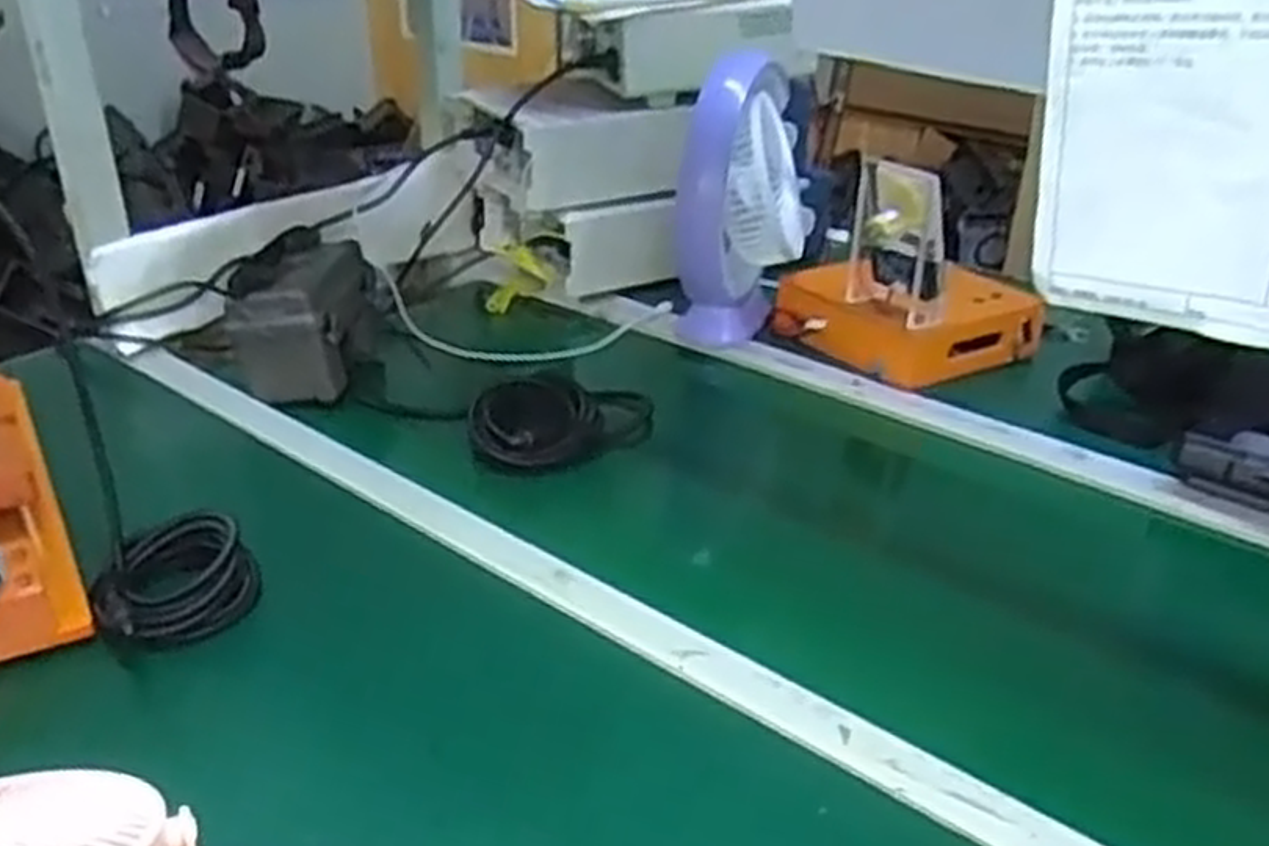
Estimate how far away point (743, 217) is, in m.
1.139
